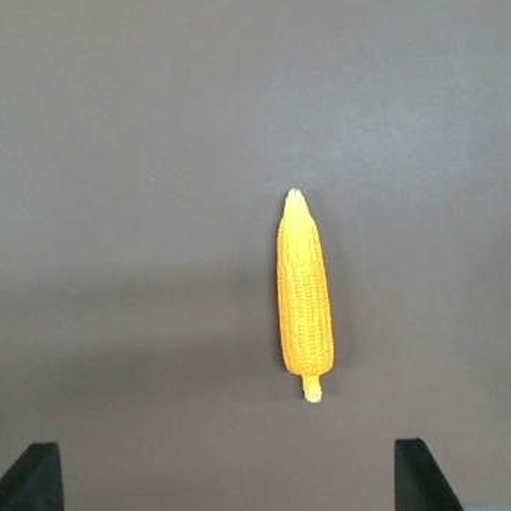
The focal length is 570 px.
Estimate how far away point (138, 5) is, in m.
0.56
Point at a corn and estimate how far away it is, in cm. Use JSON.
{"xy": [308, 341], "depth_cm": 53.8}
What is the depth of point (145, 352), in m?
0.58
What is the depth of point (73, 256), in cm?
57.9
